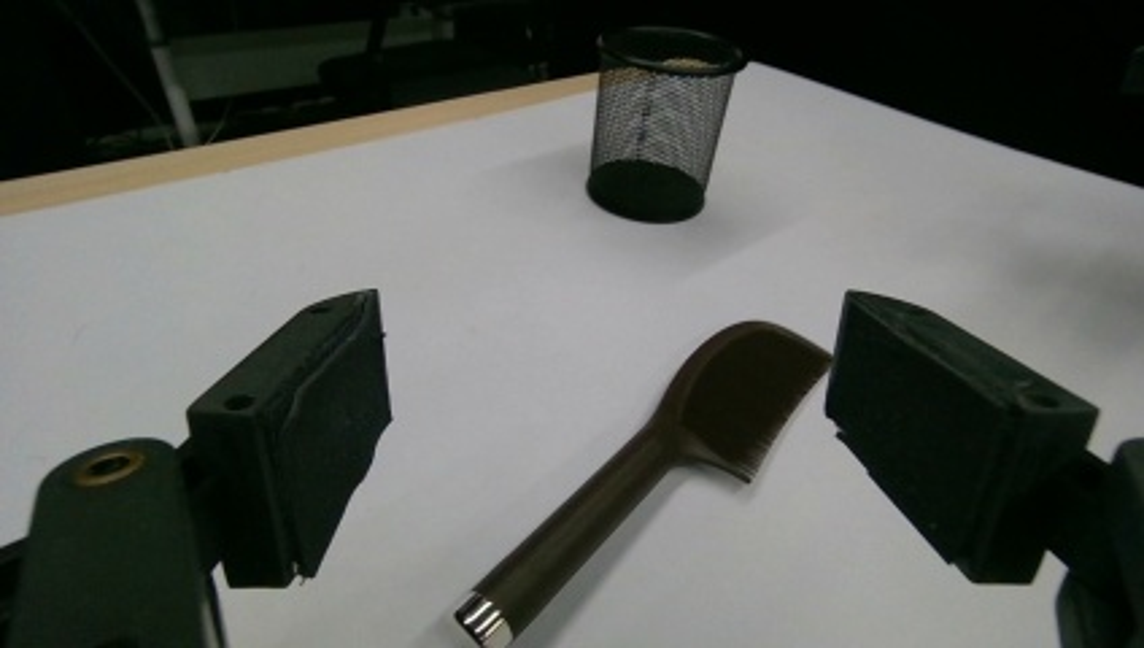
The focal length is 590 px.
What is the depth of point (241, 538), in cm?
7.0
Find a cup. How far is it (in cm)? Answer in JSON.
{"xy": [662, 112], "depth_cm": 33.7}
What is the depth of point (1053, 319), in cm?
33.7
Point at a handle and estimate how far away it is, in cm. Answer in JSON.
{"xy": [522, 584], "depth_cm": 17.2}
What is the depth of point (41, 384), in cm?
23.7
